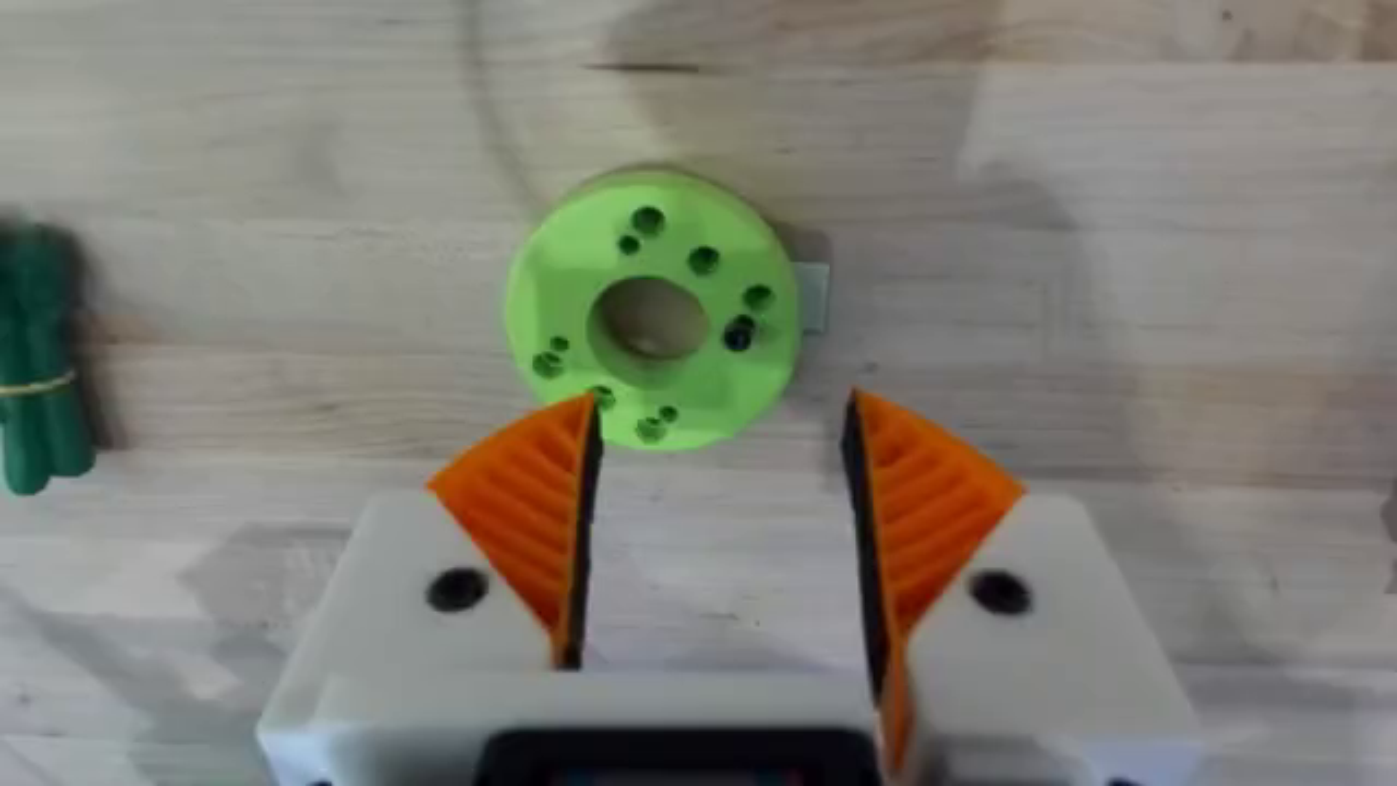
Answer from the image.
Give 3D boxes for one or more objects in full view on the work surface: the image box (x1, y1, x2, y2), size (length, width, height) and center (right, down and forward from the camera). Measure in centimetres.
- green round disc: [506, 170, 801, 450], [8.5, 8.4, 2.7], [-1.2, -2.5, 24.2] cm

